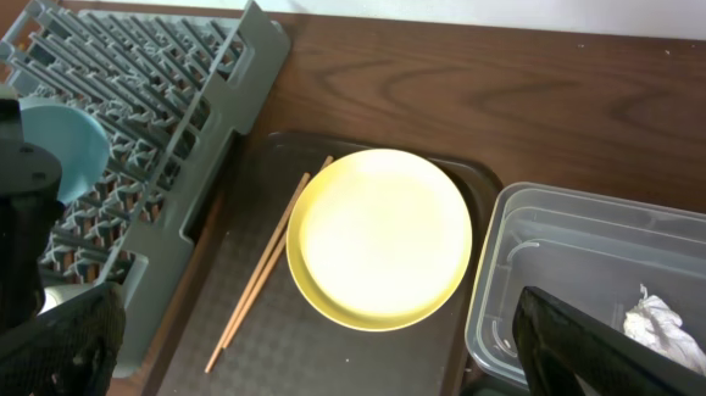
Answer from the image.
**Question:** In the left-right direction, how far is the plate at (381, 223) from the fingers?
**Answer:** right: 2.7 inches

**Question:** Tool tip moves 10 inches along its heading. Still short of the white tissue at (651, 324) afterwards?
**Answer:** no

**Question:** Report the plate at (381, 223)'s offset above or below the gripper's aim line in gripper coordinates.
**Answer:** down: 5.8 inches

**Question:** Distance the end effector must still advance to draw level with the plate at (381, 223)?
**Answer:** approximately 11.2 inches

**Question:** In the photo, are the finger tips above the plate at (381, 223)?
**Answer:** no

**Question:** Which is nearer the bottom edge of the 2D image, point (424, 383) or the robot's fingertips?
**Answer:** point (424, 383)

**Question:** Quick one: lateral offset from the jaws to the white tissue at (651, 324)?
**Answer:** right: 9.9 inches

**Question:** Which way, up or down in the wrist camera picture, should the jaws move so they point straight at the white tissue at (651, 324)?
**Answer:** down

